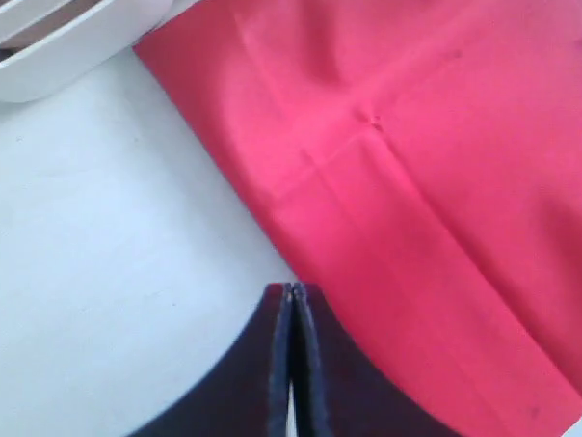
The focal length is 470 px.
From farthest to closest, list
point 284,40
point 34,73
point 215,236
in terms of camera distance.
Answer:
point 215,236 > point 284,40 > point 34,73

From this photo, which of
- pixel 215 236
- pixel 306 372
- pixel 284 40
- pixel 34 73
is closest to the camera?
pixel 306 372

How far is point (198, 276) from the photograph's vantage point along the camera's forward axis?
32.8 centimetres

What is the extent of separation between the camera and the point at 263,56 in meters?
0.292

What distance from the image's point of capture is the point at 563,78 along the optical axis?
13.50 inches

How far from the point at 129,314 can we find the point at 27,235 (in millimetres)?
83

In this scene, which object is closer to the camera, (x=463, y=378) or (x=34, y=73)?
(x=34, y=73)

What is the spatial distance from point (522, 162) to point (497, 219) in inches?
1.78

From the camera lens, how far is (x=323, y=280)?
0.328 metres

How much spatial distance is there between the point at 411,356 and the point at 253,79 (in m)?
0.221

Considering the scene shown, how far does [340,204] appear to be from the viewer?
1.077 feet

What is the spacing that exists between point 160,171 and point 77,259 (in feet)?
0.259

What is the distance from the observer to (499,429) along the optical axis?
35.2 centimetres

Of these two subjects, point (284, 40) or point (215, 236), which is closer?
point (284, 40)

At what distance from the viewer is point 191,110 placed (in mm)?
304

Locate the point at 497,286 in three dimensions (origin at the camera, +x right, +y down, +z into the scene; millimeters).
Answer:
(150, 49, 350)

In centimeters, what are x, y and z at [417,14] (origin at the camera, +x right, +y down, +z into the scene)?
(8.5, -13.7, 31.4)

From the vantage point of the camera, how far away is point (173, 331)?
12.99 inches

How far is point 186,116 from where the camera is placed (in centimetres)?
31.0

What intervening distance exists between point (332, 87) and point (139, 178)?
14.3cm

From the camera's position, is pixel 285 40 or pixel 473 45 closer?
pixel 285 40

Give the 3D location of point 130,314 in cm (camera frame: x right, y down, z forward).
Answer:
(-10.8, 6.4, 32.6)

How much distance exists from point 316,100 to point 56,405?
0.265 m
